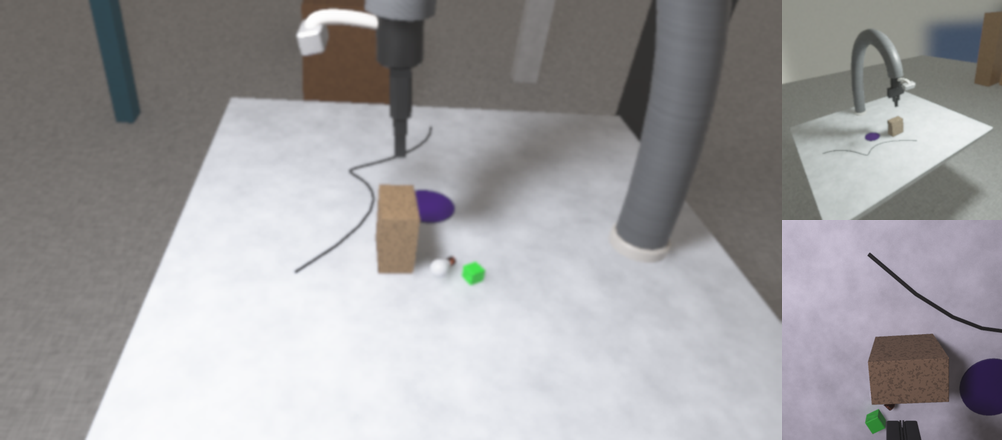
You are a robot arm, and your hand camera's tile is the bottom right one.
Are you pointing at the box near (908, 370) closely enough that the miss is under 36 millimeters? yes
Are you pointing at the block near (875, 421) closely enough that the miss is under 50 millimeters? no
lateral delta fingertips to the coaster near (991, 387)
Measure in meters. right by 0.147 meters
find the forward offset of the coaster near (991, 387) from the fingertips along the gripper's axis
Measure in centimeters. 17.2 centimeters
